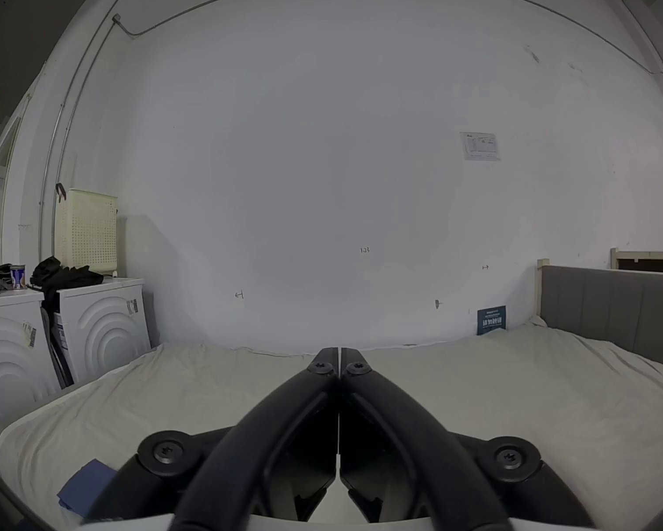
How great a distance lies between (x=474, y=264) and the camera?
1.107 metres

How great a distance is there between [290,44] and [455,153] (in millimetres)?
1184

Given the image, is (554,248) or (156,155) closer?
(554,248)

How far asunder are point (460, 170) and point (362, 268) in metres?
0.702

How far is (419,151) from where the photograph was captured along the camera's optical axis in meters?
1.097

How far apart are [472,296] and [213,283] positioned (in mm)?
1331

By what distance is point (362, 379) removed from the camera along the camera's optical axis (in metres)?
0.085

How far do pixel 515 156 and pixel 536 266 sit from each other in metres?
0.616

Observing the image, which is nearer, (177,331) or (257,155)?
(257,155)

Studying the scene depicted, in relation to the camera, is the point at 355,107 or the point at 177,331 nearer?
the point at 355,107

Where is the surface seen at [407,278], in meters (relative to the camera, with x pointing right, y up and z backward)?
(0.357, -0.065, -1.143)

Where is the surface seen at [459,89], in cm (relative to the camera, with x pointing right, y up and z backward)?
(72.2, 97.5, -104.2)

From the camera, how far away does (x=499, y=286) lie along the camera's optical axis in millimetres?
1098

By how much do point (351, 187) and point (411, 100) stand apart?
1.941 ft

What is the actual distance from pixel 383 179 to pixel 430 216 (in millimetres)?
287

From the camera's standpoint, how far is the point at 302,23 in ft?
3.558

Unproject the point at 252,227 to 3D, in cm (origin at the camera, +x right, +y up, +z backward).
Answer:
(-39.4, 18.6, -120.0)

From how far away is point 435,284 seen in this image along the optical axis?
1.132 m

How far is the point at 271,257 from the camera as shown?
1.200 m

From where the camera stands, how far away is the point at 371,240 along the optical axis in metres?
1.149

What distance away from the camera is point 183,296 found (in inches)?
50.05
